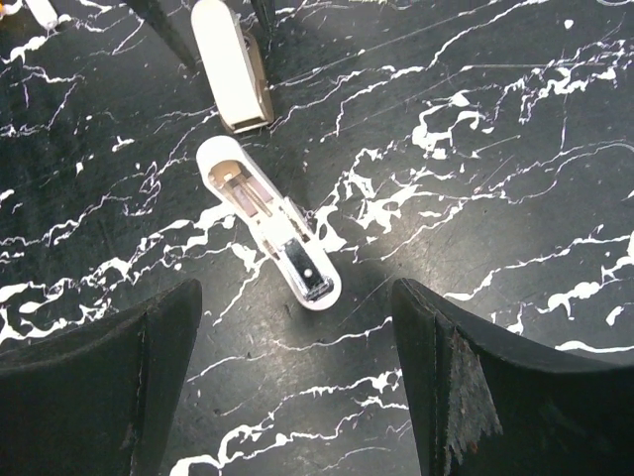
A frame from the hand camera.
Given the spot at pixel (x=68, y=295) and the spot at pixel (x=569, y=120), return the one closer to the camera.
=> The spot at pixel (x=569, y=120)
Can you tell me whether the spot at pixel (x=420, y=312) or the spot at pixel (x=414, y=27) is closer to the camera?
=> The spot at pixel (x=420, y=312)
Need the closer of the spot at pixel (x=558, y=203) and the spot at pixel (x=139, y=55) to the camera.
=> The spot at pixel (x=558, y=203)
i need the depth for the spot at pixel (x=299, y=456)
Use cm.
=> 23 centimeters
What's the straight distance from the spot at pixel (x=569, y=120) over to the spot at pixel (x=299, y=456)? Use cm.
=> 25 centimeters
Can you measure the spot at pixel (x=558, y=203) to the spot at pixel (x=420, y=312)? Use cm.
=> 15 centimeters
Give an estimate of the distance between the spot at pixel (x=68, y=295) and the spot at pixel (x=139, y=55). Use cm.
=> 17 centimeters
